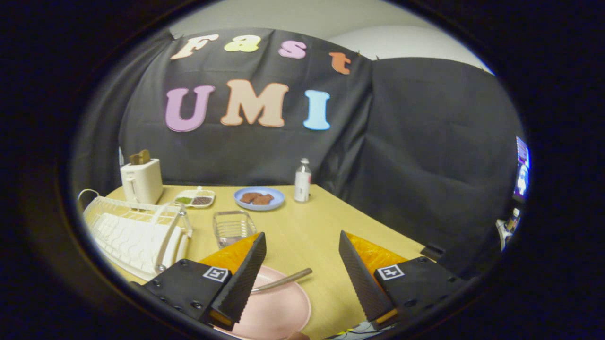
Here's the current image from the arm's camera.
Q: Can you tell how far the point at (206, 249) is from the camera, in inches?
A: 10.3 in.
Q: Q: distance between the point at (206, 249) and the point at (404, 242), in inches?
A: About 21.3 in.
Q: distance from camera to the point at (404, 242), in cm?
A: 36.2 cm from the camera.
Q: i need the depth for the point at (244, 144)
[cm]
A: Close to 84.3 cm.
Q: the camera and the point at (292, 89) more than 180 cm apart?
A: No
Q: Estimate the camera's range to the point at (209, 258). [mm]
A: It's 78 mm away.
